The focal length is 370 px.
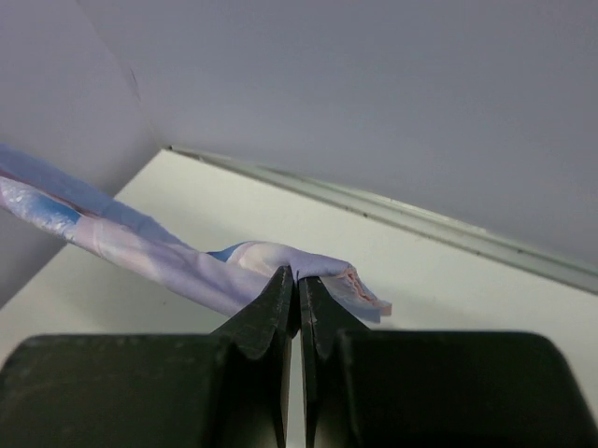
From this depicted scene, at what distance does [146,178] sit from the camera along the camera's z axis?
79.5cm

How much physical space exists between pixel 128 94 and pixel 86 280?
40.0cm

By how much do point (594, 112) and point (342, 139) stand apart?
0.31 meters

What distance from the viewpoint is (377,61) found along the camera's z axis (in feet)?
1.41

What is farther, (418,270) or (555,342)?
(418,270)

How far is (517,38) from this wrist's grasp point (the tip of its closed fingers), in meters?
0.33

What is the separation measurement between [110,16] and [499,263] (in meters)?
0.75

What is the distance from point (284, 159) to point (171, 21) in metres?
0.29

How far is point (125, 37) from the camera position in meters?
0.65

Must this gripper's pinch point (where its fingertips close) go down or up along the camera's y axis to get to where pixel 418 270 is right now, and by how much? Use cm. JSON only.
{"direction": "down", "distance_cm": 5.0}

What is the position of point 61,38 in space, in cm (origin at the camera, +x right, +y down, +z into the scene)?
(-41.3, -32.5, 64.1)

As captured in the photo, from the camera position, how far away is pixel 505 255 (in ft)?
1.76

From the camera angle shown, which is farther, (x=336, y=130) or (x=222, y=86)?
(x=222, y=86)

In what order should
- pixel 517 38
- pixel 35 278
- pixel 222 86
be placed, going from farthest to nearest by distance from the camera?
pixel 35 278
pixel 222 86
pixel 517 38

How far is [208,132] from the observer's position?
75.7 centimetres

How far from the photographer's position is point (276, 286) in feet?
0.38

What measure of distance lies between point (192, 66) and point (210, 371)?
2.201ft

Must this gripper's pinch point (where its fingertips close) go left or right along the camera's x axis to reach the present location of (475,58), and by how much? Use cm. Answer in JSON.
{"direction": "right", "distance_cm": 18.0}

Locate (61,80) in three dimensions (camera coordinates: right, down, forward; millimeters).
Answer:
(-428, -260, 665)

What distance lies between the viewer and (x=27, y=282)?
0.73 meters

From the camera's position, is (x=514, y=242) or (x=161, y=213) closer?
(x=514, y=242)

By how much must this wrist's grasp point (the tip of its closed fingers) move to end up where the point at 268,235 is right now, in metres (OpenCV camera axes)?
(-0.046, 0.002, 0.484)

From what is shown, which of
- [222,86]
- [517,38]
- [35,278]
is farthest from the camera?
[35,278]

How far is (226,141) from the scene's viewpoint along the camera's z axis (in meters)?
0.75

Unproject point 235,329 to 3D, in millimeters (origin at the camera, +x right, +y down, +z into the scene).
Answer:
(-14, 24, 84)

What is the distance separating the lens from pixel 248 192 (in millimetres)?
706

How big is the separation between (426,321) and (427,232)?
14.9 centimetres
